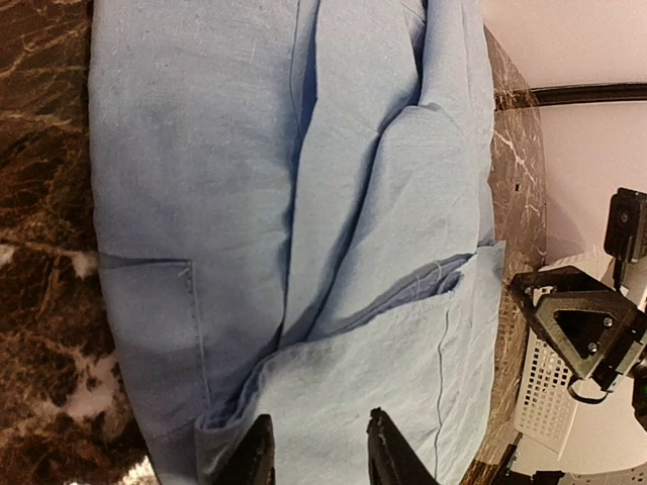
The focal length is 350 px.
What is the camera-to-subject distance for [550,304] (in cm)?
18.5

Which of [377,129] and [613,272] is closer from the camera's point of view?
[377,129]

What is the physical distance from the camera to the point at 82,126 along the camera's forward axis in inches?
2.71

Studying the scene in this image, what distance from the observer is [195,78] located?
3.07 inches

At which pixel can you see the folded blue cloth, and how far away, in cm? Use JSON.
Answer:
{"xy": [302, 202], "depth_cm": 10.3}

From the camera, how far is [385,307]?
129 millimetres

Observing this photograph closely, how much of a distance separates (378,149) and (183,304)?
9.0 centimetres

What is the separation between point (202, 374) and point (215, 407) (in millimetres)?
12

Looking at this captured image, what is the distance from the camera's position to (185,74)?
2.99 inches

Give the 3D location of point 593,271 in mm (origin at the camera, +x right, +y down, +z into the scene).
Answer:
(381, 38, 366)

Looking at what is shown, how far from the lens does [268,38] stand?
3.51 inches

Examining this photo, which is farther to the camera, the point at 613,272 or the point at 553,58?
the point at 553,58

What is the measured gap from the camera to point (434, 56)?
14.4 cm

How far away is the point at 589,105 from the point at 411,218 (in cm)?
70.4

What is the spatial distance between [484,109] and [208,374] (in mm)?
234

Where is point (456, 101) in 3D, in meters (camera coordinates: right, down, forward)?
(0.072, -0.072, 0.156)

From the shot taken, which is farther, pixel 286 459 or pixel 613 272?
pixel 613 272

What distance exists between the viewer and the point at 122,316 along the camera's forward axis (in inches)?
2.88
